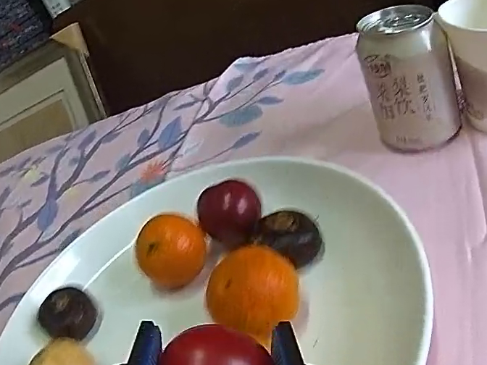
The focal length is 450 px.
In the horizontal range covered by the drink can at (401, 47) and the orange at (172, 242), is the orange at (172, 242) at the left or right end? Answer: Left.
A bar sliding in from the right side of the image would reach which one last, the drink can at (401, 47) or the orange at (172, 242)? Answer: The orange.
